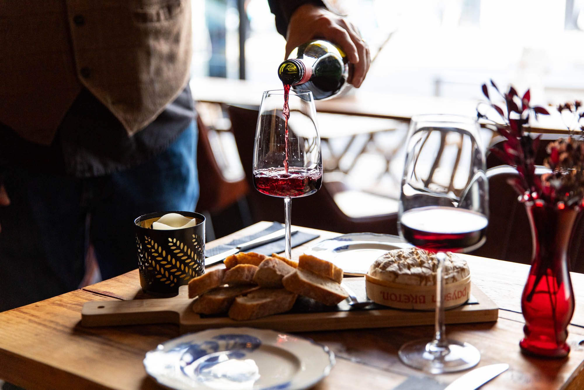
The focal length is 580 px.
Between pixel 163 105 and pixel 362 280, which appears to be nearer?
pixel 362 280

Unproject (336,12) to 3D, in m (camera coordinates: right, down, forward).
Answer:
(0.10, -0.42, 1.33)

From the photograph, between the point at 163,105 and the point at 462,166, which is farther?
the point at 163,105

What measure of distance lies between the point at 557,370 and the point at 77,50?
1.03 metres

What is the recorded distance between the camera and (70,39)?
1.19 meters

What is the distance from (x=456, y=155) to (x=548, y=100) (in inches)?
113

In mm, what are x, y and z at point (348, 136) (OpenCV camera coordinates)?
(339, -352, 3449)

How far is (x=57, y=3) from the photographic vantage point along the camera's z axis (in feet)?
3.79

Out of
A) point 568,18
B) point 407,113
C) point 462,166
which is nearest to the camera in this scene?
point 462,166

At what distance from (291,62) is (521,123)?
0.42 metres

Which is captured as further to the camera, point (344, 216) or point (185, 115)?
point (344, 216)

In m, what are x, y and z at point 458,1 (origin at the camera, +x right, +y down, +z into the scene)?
(2.13, -2.47, 7.37)

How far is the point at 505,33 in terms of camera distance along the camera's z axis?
7.29 metres

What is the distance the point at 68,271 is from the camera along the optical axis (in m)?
1.32

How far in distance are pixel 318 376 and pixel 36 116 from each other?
2.82 ft

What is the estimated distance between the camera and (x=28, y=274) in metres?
1.28

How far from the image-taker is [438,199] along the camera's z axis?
69 cm

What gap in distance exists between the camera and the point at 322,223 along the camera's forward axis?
7.50 feet

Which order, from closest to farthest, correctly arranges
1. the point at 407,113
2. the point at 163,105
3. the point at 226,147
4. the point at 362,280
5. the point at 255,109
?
1. the point at 362,280
2. the point at 163,105
3. the point at 255,109
4. the point at 407,113
5. the point at 226,147

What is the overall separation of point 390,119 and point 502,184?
1.63m

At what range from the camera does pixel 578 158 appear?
24.5 inches

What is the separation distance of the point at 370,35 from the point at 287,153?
4.35 meters

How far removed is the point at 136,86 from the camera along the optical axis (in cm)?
123
